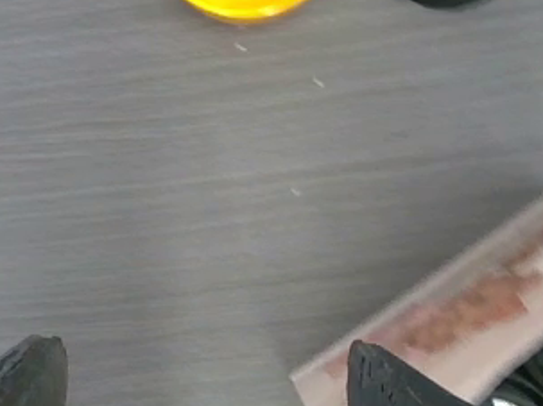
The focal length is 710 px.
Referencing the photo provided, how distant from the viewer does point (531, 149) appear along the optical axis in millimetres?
463

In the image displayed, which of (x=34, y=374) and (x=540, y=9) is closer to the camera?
(x=34, y=374)

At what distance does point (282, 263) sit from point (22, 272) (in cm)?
16.9

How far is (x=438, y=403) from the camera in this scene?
103mm

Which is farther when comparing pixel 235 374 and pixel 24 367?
pixel 235 374

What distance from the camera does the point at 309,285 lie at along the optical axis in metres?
0.450

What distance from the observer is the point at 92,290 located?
447 millimetres

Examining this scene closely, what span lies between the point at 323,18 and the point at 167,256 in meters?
0.185

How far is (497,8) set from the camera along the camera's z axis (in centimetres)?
47.4

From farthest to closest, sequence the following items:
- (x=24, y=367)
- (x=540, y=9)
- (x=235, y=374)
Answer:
(x=540, y=9)
(x=235, y=374)
(x=24, y=367)

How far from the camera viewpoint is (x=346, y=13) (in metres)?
0.472

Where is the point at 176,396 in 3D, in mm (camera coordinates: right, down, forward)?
(-61, 124, 440)

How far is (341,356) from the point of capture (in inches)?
16.49

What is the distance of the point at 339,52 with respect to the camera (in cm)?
46.8

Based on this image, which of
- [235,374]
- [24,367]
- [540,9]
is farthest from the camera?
[540,9]

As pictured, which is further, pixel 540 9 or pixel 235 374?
pixel 540 9

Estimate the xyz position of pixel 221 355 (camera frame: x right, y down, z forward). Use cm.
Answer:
(-3.2, 9.8, 44.3)

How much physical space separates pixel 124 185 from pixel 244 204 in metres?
0.079

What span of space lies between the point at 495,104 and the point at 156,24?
0.225m

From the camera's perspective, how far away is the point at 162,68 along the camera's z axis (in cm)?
46.5

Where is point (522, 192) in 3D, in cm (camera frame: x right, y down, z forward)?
(15.8, -0.6, 46.0)

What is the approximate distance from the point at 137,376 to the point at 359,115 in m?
0.221
